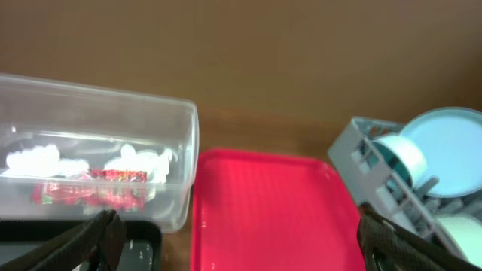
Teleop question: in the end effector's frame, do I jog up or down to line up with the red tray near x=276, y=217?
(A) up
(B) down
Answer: (B) down
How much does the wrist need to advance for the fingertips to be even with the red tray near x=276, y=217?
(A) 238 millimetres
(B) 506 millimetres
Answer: (A) 238 millimetres
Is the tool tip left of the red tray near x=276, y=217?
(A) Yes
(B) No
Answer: (A) Yes
